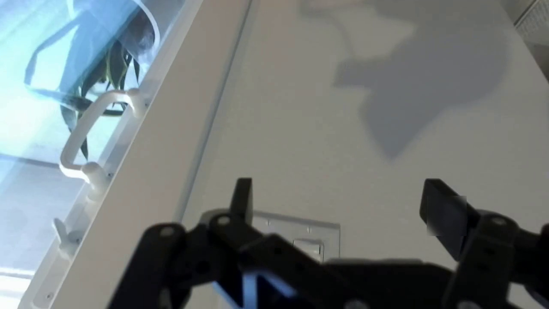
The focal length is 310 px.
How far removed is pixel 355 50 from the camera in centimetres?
56.4

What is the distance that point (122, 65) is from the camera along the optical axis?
1.129m

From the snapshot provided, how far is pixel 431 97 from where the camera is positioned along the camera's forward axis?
515mm

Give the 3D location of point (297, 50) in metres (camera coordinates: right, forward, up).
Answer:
(0.036, 0.543, 0.180)

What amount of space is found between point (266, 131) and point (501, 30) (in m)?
0.592

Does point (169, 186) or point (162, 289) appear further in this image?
point (169, 186)

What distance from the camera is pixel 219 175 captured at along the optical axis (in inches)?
15.01

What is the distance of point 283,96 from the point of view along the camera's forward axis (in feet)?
1.558

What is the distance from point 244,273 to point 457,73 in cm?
60.0

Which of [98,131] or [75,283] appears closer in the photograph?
[75,283]

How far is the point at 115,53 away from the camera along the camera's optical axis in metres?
1.140

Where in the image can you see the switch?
(300,229)

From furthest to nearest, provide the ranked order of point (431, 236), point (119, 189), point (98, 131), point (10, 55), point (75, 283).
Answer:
point (10, 55) > point (98, 131) > point (431, 236) > point (119, 189) > point (75, 283)

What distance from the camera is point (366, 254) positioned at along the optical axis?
13.66 inches

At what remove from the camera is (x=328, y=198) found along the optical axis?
0.382 meters

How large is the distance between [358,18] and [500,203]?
1.379 feet

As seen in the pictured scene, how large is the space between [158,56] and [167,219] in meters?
0.386

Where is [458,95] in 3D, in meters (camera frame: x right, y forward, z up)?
(0.304, 0.526, 0.100)
